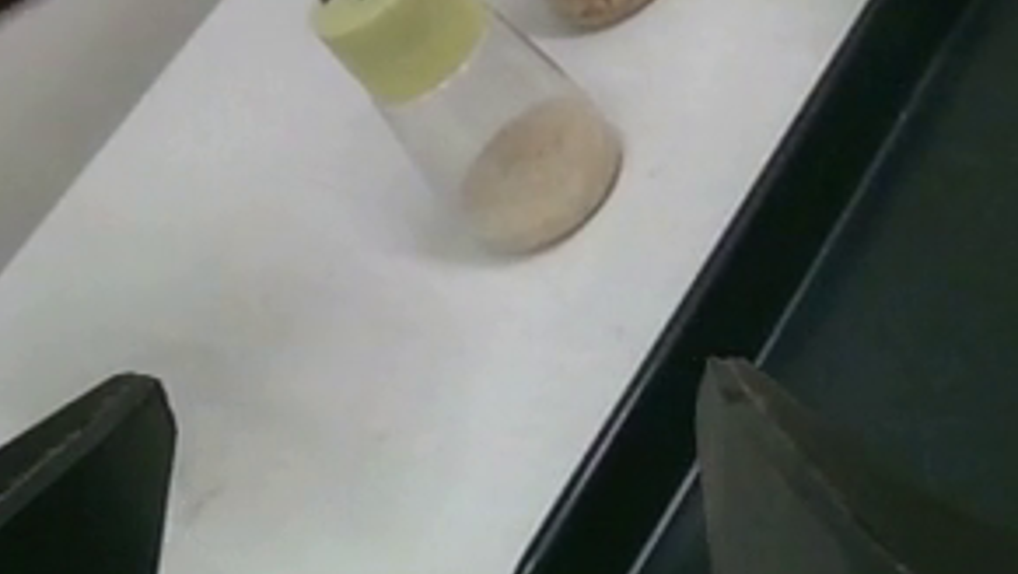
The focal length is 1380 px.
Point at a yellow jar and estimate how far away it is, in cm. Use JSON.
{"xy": [470, 92], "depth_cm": 43.8}
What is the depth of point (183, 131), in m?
0.705
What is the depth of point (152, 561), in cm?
14.2
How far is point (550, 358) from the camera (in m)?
0.439
